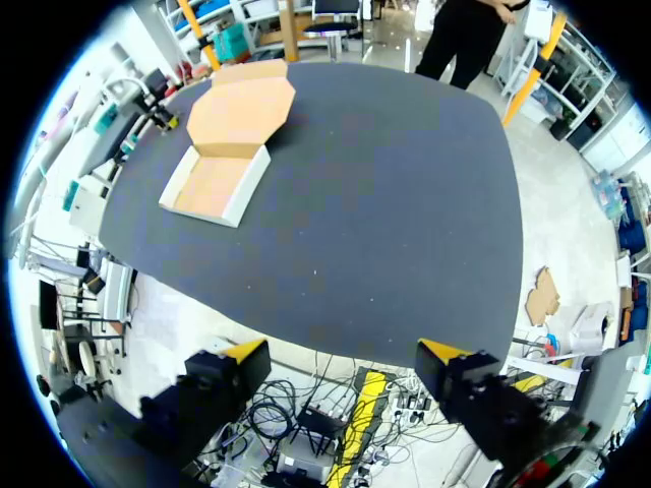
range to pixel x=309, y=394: 33.3 in
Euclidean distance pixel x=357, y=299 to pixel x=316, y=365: 30.4 in
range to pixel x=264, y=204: 12.7 in
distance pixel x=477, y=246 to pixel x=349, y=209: 8.4 in
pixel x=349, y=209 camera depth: 12.3 in
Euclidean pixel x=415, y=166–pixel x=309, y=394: 38.6 in
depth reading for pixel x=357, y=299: 11.2 in
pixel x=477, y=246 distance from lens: 11.5 in
